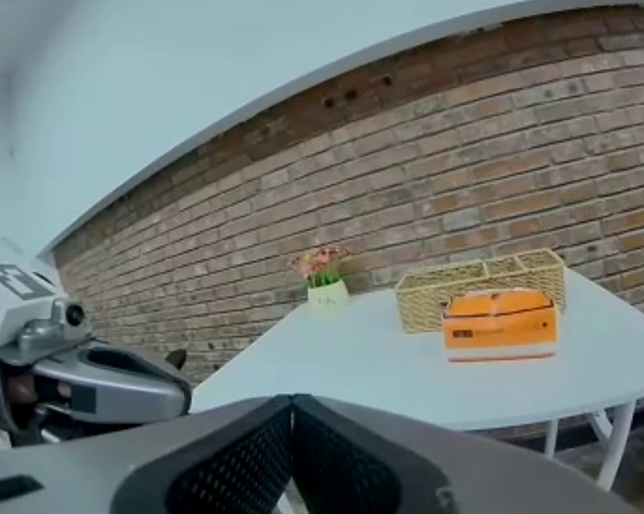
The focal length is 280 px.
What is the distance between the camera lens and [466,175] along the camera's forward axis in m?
0.775

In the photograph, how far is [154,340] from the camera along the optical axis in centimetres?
138.8

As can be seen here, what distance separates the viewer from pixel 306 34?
71.3 cm

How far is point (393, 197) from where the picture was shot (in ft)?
2.810

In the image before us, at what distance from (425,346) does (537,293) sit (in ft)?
0.677

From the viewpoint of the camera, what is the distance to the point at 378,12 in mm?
638

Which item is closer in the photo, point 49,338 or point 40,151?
point 49,338

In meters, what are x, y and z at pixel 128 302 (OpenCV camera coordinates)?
(-1.120, 0.264, 1.421)

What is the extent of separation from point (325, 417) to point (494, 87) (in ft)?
3.152

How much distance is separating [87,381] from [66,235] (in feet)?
6.905

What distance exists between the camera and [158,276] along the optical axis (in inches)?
50.41

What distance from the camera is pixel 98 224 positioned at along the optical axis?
55.66 inches

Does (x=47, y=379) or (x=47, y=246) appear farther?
(x=47, y=246)

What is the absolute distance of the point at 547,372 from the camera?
30.2 cm

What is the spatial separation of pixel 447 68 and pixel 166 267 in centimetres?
138.3

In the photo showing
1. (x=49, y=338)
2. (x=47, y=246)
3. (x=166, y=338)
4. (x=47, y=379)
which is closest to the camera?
(x=47, y=379)

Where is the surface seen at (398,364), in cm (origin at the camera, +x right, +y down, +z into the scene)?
(12.9, 17.7, 44.6)

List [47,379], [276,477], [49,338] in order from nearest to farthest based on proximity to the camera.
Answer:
[276,477] → [47,379] → [49,338]

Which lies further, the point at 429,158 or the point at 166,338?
the point at 166,338

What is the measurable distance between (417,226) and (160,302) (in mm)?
1254

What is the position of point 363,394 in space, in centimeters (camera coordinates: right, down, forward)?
(6.3, 20.2, 39.2)

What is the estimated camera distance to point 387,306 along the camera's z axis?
28.76 inches

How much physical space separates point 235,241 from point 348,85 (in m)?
0.691
